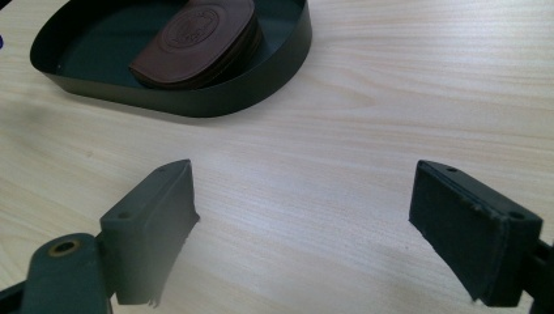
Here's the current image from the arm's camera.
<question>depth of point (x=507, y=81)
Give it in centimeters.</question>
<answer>16.8 centimeters</answer>
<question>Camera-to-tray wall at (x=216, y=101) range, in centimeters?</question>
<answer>19.9 centimeters</answer>
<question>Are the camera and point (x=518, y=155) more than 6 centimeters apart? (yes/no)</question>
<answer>Yes</answer>
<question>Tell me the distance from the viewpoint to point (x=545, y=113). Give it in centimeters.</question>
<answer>15.4 centimeters</answer>
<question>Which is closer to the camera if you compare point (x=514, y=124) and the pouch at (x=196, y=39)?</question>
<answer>Point (x=514, y=124)</answer>
